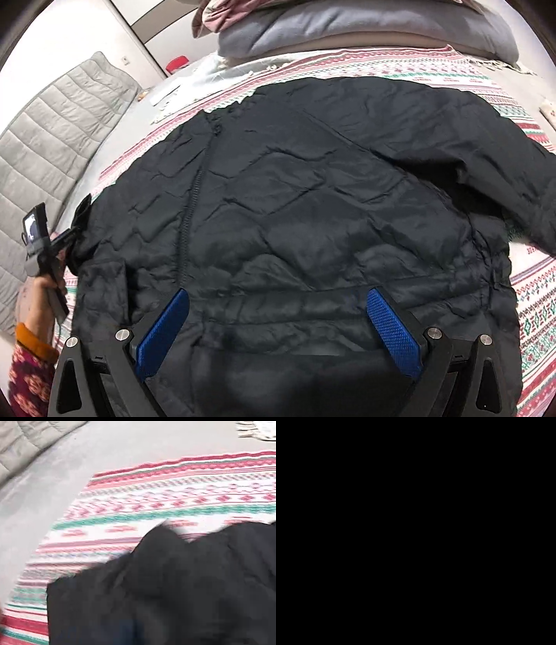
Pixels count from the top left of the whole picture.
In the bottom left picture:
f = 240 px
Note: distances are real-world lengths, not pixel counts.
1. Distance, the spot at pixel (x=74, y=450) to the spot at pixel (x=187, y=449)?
Around 14.4 inches
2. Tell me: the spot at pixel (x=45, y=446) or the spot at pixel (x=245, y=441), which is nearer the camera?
The spot at pixel (x=245, y=441)
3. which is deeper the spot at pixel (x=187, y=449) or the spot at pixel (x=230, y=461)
The spot at pixel (x=187, y=449)
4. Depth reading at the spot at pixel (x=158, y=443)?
Around 18.6 inches
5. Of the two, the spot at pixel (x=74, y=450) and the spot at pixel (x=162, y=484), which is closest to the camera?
The spot at pixel (x=162, y=484)
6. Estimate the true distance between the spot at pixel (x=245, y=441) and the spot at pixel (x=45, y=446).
Around 25.1 inches
